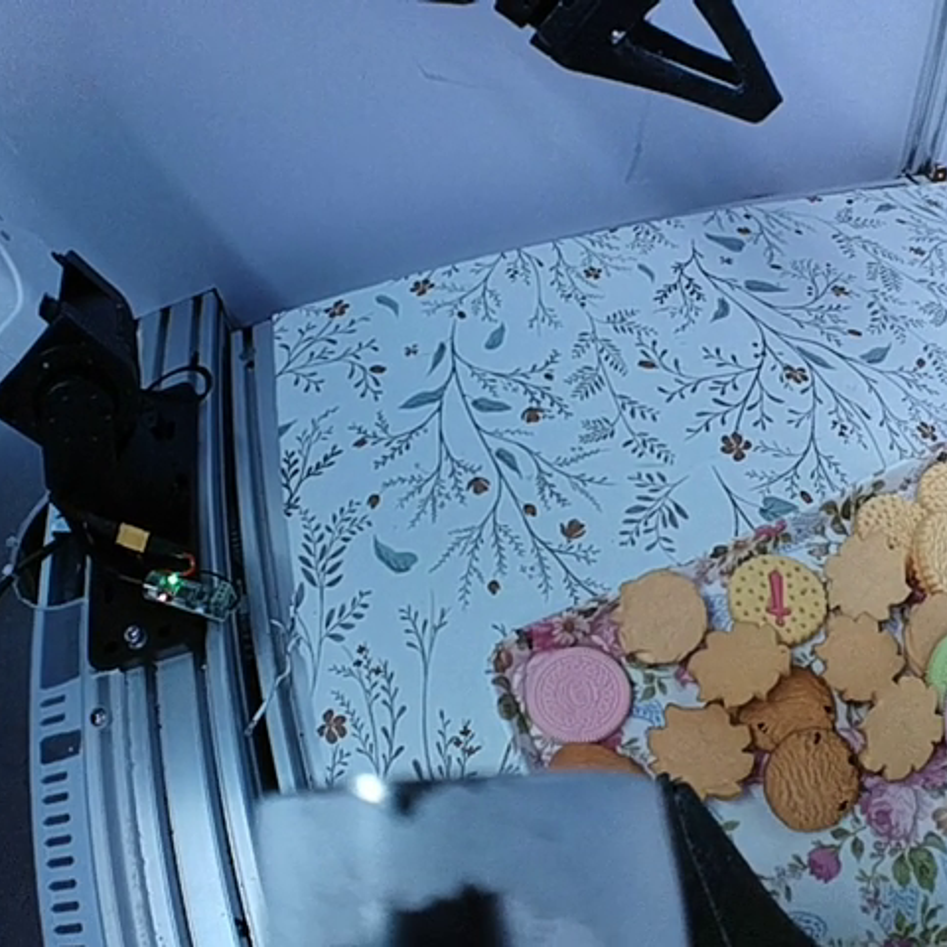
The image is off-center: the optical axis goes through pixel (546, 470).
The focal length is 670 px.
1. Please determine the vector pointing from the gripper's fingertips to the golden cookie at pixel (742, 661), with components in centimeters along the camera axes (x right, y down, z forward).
(8.1, 2.7, 17.0)
